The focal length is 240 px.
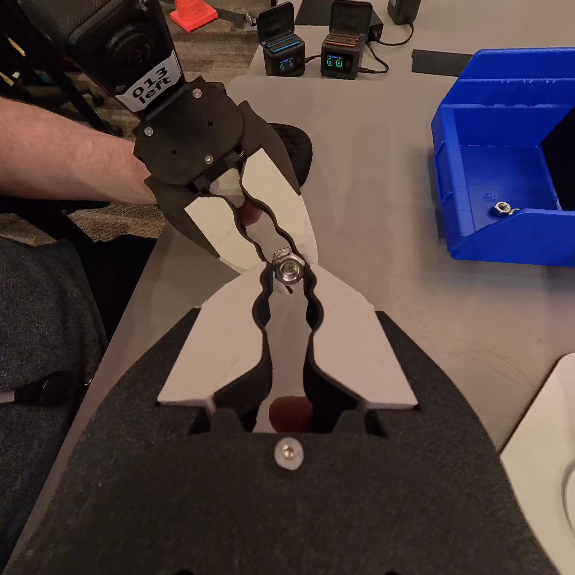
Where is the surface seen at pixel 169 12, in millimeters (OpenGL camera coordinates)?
(-1013, 2356, -2064)

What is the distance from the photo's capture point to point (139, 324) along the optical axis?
279 millimetres

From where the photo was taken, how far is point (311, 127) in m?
0.381

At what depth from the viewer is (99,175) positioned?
0.269 meters

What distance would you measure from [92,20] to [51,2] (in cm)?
1.1

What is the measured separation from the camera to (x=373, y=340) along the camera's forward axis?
0.262ft

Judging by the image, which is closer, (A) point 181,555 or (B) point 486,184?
(A) point 181,555

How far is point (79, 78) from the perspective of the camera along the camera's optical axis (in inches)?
65.56

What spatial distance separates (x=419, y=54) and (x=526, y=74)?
34.2 centimetres

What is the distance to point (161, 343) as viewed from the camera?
0.077m

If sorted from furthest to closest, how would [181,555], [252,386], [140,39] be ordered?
[140,39] → [252,386] → [181,555]

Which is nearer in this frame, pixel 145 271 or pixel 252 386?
pixel 252 386

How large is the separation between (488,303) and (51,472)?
47.2 cm

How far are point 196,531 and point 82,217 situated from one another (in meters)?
1.682

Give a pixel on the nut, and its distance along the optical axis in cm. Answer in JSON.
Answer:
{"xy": [281, 252], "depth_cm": 14.6}

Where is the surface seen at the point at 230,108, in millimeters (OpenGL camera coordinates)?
(-37, 117, -158)

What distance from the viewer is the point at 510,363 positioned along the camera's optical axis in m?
0.238

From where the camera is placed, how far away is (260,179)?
6.47 inches
